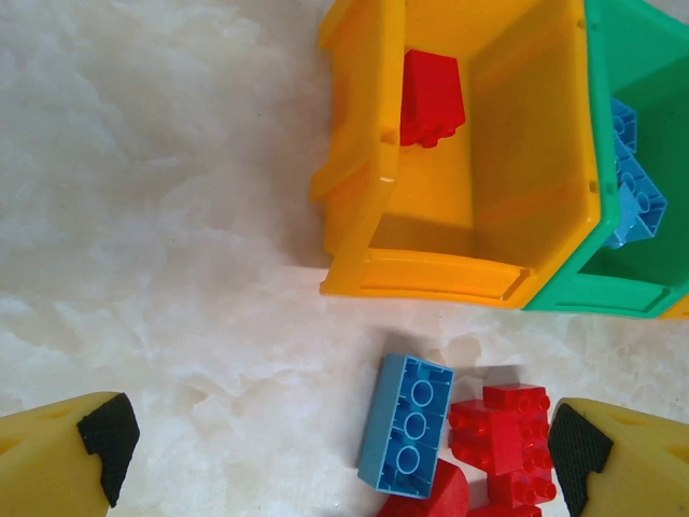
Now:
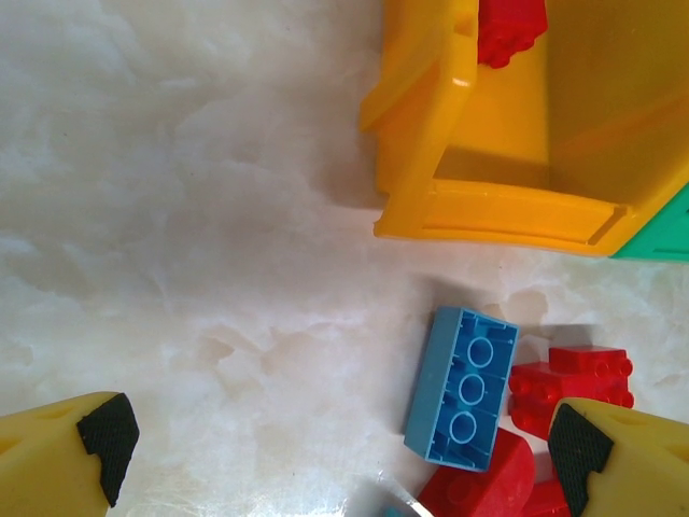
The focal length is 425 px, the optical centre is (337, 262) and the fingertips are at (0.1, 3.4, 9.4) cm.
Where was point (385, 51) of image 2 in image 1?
[333, 134]
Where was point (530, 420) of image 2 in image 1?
[466, 451]
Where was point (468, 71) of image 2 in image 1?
[392, 171]
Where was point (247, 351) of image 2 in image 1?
[219, 396]
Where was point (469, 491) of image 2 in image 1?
[414, 516]
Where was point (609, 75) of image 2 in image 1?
[517, 160]
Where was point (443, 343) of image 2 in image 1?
[390, 385]
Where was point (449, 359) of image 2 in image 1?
[395, 399]
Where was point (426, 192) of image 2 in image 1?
[362, 260]
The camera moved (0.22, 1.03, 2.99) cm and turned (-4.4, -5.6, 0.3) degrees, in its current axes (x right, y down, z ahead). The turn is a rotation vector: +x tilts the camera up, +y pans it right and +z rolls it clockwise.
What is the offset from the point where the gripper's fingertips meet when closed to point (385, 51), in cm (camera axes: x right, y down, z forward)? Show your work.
Same point in image 1: (333, 134)
Lens distortion: small
Without the rotation = (333, 134) rotated by (4.4, 5.6, -0.3) degrees = (374, 97)
Disparity in y = 97 − 51 = 46 px
Pixels from centre = 97 − 262 = -165 px
Depth = (focal length × move down − pixels from centre × move ahead) ÷ disparity = (425 × 1.03 − (-165) × 2.99) ÷ 46 = (437.75 − (-493.35)) ÷ 46 = 931.1 ÷ 46 = 20.2 cm
Right of the camera = (x − centre x) × depth ÷ focal length = (385 − 337) × 20.2 ÷ 425 = 2.3 cm
Down from the camera = (y − centre y) × depth ÷ focal length = (51 − 262) × 20.2 ÷ 425 = -10.0 cm
Offset = (right, down, depth) − fingertips = (2.3, -10.0, 20.2) − (0.1, 3.4, 9.4) = (2.2, -13.4, 10.8) cm
Is that point where the fingertips would close? no
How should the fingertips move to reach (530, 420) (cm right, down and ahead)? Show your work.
Same point in image 1: (466, 451)
Lens distortion: small
Without the rotation = (466, 451) rotated by (4.4, 5.6, -0.3) degrees = (509, 418)
Disparity in x = 509 − 530 = -21 px
Pixels from centre = 509 − 337 = 172 px
Depth = (focal length × move right − pixels from centre × move ahead) ÷ disparity = (425 × 0.22 − 172 × 2.99) ÷ (-21) = (93.5 − 514.28) ÷ (-21) = -420.78 ÷ (-21) = 20.0 cm
Right of the camera = (x − centre x) × depth ÷ focal length = (530 − 337) × 20.0 ÷ 425 = 9.1 cm
Down from the camera = (y − centre y) × depth ÷ focal length = (420 − 262) × 20.0 ÷ 425 = 7.4 cm
Offset = (right, down, depth) − fingertips = (9.1, 7.4, 20.0) − (0.1, 3.4, 9.4) = (9.0, 4.0, 10.6) cm
Is that point where the fingertips would close? no
